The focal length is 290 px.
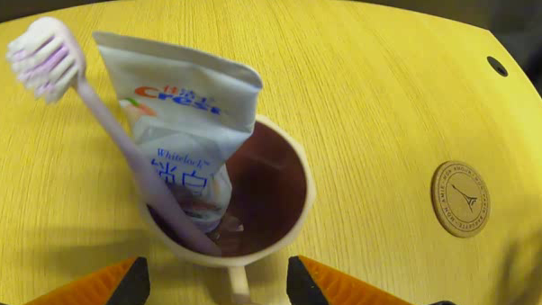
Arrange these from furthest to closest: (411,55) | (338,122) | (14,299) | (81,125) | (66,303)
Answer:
(411,55) > (338,122) > (81,125) > (14,299) > (66,303)

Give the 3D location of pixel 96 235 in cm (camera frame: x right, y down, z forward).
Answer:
(-13.1, 7.6, 18.6)

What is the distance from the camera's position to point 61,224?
0.593ft

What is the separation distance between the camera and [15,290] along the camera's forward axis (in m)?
0.140

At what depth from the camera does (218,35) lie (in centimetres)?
30.4

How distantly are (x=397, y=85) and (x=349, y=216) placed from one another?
7.54 inches

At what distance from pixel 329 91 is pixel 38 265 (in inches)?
13.01

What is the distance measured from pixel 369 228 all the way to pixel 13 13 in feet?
1.744

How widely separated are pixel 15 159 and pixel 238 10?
0.330 metres

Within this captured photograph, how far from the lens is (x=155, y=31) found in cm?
29.2

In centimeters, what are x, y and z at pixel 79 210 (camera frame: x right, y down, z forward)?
(-15.1, 5.7, 19.0)

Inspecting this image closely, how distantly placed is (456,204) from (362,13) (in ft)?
1.083

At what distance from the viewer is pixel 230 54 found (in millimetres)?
292

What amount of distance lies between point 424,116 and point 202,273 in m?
0.294

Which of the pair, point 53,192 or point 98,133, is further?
point 98,133

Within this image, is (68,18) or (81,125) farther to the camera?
(68,18)

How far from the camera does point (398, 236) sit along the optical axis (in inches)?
9.16

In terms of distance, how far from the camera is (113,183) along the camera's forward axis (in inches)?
8.19

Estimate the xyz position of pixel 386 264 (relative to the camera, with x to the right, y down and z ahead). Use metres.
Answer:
(0.104, 0.110, 0.219)

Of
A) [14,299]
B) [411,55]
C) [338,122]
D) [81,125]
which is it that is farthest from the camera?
[411,55]

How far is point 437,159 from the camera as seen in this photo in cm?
27.9

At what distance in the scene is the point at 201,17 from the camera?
31.6 centimetres
